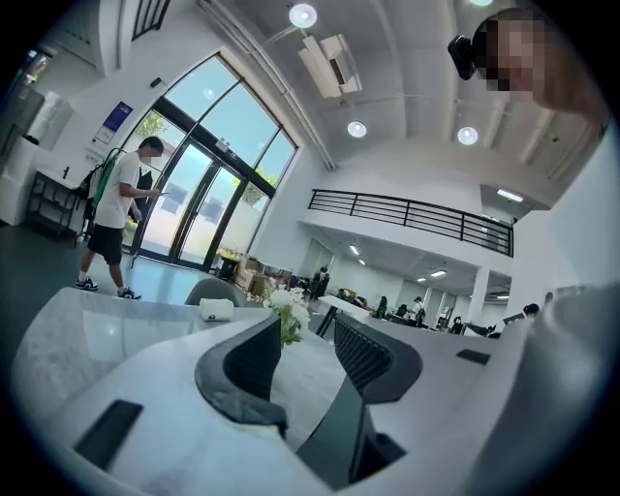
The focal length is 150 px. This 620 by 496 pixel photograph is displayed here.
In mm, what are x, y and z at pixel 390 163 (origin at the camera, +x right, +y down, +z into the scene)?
(2760, -2753, 4181)

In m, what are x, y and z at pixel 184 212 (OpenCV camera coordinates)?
(-2.526, -0.658, 2.426)

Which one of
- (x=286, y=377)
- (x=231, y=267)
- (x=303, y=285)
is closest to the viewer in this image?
(x=286, y=377)

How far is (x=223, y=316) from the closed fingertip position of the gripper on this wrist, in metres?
0.679

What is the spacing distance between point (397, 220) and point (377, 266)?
415.5 centimetres

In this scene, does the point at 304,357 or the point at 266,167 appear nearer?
the point at 304,357

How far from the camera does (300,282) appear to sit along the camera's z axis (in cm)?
590.3

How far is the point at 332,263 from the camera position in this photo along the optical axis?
26.516 ft

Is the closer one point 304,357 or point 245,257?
point 304,357

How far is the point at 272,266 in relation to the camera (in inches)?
154.59

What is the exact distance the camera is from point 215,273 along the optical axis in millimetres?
3187

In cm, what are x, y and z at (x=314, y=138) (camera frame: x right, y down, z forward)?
(17.8, -339.9, 405.1)

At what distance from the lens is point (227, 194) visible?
3.097m

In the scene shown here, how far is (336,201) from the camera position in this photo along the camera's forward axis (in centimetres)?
469.0

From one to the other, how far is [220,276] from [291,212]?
282.1 centimetres

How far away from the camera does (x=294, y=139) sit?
163.13 inches

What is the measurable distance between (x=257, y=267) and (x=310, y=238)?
2.859 metres

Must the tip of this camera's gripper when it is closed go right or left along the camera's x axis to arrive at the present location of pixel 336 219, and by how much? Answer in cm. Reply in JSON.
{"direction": "right", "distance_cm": 84.1}

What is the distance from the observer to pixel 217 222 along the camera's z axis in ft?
10.099

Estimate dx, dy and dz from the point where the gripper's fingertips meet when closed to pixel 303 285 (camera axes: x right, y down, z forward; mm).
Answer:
(-221, 1655, 5940)

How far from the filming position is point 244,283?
3.131 metres

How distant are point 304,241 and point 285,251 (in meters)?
1.070

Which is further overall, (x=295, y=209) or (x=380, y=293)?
(x=380, y=293)

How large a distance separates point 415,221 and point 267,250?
4.237 metres

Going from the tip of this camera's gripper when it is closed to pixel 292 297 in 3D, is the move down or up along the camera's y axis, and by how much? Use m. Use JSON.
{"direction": "down", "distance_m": 0.111}

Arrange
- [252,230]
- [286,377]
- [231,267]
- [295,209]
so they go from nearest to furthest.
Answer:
[286,377] < [231,267] < [252,230] < [295,209]

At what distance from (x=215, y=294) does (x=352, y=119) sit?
5.914 metres
